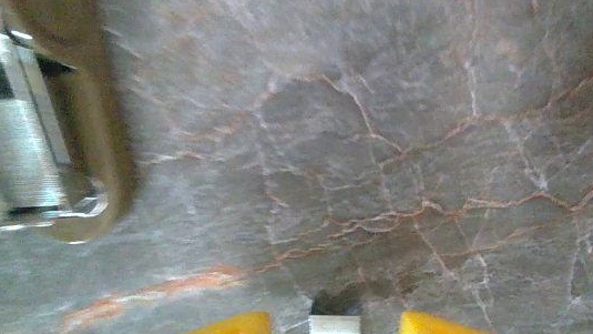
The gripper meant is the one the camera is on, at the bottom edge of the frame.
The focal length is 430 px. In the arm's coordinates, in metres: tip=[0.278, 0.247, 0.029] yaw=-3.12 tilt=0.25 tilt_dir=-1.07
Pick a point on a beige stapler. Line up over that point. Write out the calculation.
Beige stapler: pixel (53, 159)
Spot straight below the gripper: (341, 307)
Gap right in the picture ≈ -0.057 m
Gap up in the picture ≈ 0.037 m
Picture right, in the arm's axes = (cos(yaw), sin(yaw)) = (cos(-3.12), sin(-3.12)) = (-1.000, -0.022)
Picture up, in the arm's axes = (-sin(yaw), cos(yaw)) = (0.022, -1.000)
Move = gap right · picture right + gap up · picture up = -0.057 · (-1.000, -0.022) + 0.037 · (0.022, -1.000) = (0.058, -0.036) m
New position = tip + move = (0.278, 0.247) + (0.058, -0.036) = (0.336, 0.211) m
Length of the move = √(0.058² + (-0.036)²) = 0.068 m
Lined up before the move (within 0.02 m)? 0.068 ≥ 0.02, so no
